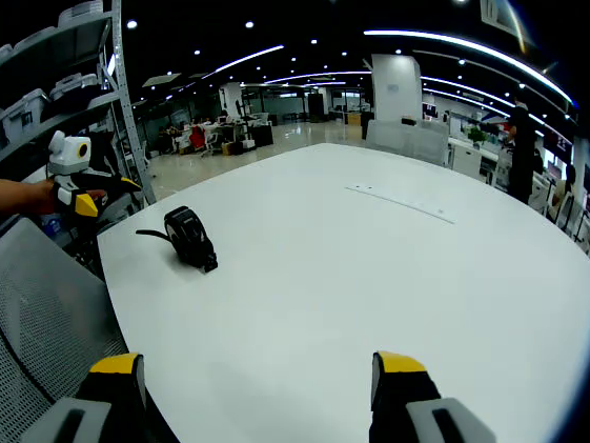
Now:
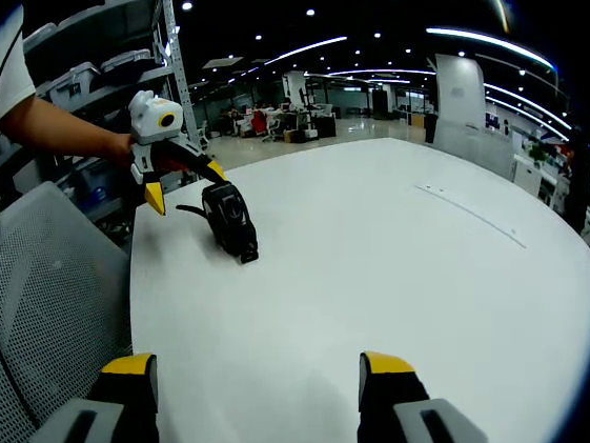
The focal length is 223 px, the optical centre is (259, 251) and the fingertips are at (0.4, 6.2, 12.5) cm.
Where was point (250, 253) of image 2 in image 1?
[211, 263]
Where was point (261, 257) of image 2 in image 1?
[220, 265]
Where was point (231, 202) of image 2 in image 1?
[191, 224]
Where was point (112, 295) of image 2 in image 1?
[94, 318]
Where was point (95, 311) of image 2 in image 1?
[82, 335]
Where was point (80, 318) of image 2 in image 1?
[69, 341]
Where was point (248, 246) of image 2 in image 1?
[208, 258]
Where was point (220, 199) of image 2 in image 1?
[181, 222]
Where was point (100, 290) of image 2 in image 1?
[83, 314]
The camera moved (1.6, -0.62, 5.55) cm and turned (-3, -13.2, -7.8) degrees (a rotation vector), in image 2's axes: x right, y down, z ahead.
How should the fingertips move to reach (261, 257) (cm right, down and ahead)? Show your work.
Same point in image 1: (220, 265)
Lens distortion: small
With the camera's turn undone = (220, 265) rotated by (3, 13.2, 7.8) degrees = (271, 251)
Disparity in x = 271 - 261 = 10 px
Pixels from centre = 271 - 259 = 12 px
Depth = (focal length * move right - pixels from centre * move ahead) / disparity = (223 * 1.6 - 12 * 5.55) / 10 = (356.8 - 66.6) / 10 = 290.2 / 10 = 29.0 cm
Right of the camera = (x - centre x) * depth / focal length = (261 - 259) * 29.0 / 223 = 0.3 cm
Down from the camera = (y - centre y) * depth / focal length = (257 - 251) * 29.0 / 223 = 0.8 cm
Offset = (right, down, depth) - fingertips = (0.3, 0.8, 29.0) - (0.4, 6.2, 12.5) = (-0.1, -5.4, 16.5) cm
Between the fingers? no
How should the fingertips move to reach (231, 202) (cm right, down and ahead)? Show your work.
Same point in image 1: (191, 224)
Lens distortion: too large to triangulate
Depth: about 26.4 cm
Right of the camera: about -3.3 cm
Down from the camera: about -6.0 cm
Offset = (right, down, depth) - fingertips = (-3.3, -6.0, 26.4) - (0.4, 6.2, 12.5) = (-3.7, -12.2, 13.9) cm
Between the fingers? no
